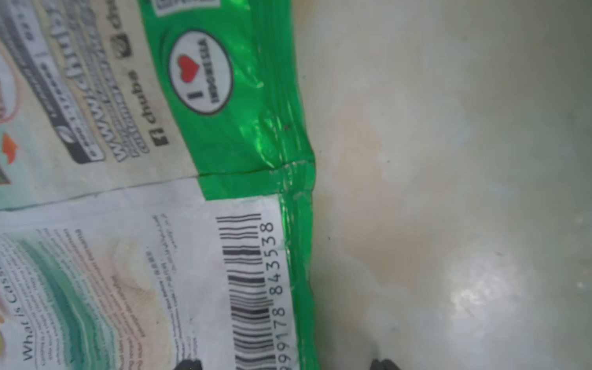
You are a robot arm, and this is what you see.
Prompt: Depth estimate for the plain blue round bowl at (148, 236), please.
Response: I don't see any plain blue round bowl in this image.

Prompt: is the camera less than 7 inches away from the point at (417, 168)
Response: yes

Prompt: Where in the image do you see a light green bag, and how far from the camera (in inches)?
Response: (120, 254), 4.1 inches

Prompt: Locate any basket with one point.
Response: I don't see the basket anywhere in the frame.

